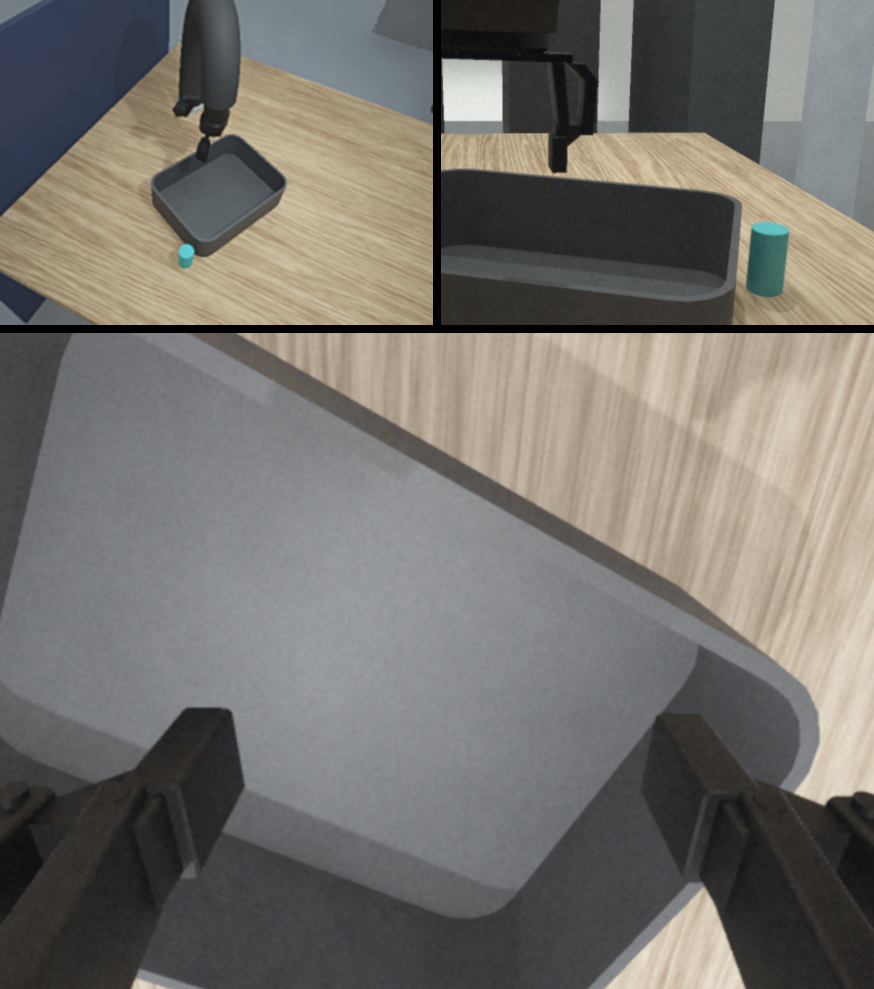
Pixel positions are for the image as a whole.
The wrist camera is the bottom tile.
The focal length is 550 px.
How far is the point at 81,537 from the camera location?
0.731 ft

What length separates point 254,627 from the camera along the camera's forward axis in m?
0.24

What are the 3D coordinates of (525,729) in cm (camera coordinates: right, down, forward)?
(4.2, 3.2, 26.0)

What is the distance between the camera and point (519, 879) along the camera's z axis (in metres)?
0.30

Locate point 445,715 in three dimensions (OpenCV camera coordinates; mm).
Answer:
(4, 25, 257)

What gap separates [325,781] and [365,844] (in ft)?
0.14

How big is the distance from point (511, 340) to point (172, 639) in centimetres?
18.3

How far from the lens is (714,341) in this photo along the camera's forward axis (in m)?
0.19

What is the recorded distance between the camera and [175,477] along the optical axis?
0.696 ft

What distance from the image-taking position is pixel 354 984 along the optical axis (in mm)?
255

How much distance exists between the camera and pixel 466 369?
197mm

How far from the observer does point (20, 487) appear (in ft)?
0.68

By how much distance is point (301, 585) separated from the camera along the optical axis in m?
0.23

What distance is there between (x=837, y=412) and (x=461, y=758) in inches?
8.25

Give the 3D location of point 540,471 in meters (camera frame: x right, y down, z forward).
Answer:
(0.041, -0.075, 0.212)

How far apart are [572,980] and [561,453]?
0.21 metres

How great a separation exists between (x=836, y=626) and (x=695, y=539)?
80 millimetres
